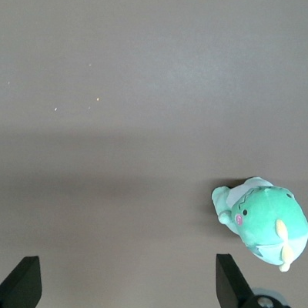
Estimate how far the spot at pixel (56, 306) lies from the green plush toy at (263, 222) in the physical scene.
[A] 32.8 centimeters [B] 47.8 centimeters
B
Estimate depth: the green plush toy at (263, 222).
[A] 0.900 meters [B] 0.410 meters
B
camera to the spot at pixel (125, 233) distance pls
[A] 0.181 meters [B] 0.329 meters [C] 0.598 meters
C
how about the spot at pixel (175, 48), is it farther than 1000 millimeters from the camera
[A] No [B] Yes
A
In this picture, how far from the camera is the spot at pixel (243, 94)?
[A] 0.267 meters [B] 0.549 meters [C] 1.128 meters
B
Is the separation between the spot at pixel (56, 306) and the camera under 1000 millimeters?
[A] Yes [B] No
A
